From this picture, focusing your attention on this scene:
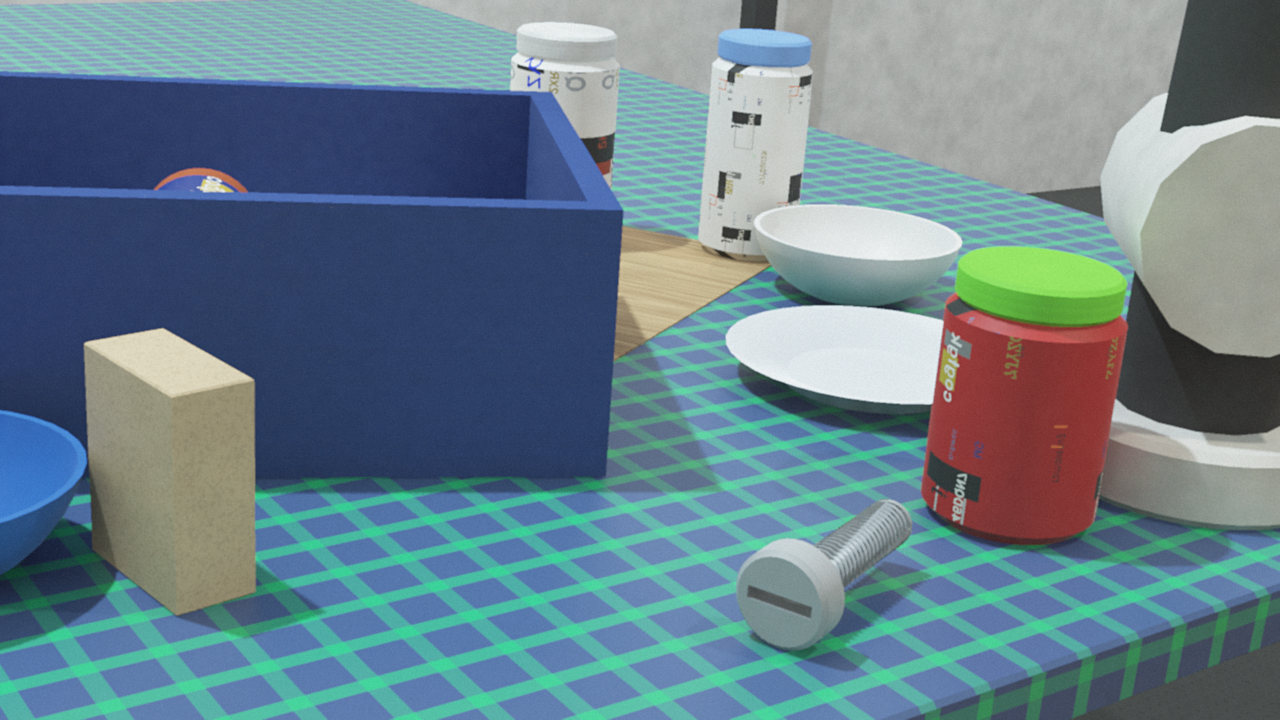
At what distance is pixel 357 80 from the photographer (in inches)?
62.79

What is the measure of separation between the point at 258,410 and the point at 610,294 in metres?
0.154

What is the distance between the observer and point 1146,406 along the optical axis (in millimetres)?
763

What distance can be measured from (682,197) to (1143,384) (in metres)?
0.537

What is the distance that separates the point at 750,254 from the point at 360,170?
0.273 meters

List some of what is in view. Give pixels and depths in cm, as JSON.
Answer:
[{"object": "jar", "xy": [1024, 394], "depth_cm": 68.2}, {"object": "plate", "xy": [845, 355], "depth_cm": 91.6}]

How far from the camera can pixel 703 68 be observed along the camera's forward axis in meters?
3.736

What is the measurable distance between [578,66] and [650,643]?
1.689 feet

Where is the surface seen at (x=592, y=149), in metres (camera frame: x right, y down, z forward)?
(-0.029, -0.131, 1.058)

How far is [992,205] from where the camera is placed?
1.289 meters

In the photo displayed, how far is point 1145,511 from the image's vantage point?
744 millimetres

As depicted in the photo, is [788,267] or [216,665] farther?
[788,267]

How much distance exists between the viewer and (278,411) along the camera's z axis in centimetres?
71.1

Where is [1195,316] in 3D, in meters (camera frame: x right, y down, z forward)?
(0.234, -0.018, 0.718)

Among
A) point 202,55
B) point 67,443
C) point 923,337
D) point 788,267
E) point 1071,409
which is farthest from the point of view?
point 202,55

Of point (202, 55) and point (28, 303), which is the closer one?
point (28, 303)

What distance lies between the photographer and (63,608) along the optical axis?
603mm

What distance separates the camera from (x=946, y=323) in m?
0.707
